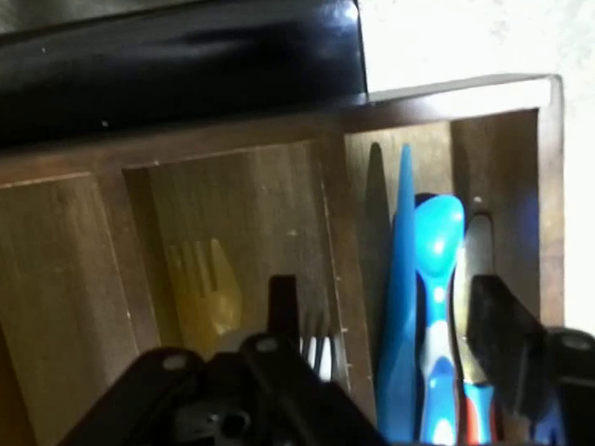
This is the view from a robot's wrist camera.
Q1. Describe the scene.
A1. A wooden tray split into compartments holds cutlery, seen from above with black gripper parts at the bottom edge. One compartment has a yellow fork and the tines of a paler fork, while the right one holds a blue pointed utensil, a blue spoon and another utensil. A glossy black object lies along the top of the tray.

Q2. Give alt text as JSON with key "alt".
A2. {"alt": "Overhead view of a divided wooden cutlery tray with forks and other utensils, and black gripper parts in the foreground"}

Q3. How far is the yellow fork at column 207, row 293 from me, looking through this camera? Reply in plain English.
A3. I'd estimate 232 mm.

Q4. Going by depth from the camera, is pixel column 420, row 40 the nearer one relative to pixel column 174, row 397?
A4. no

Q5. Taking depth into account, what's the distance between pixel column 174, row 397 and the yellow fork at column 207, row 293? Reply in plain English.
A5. It's about 127 mm.

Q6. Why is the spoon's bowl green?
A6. The spoon's bowl is actually blue, not green.

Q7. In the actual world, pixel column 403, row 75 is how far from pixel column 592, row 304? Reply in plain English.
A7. Close to 502 mm.

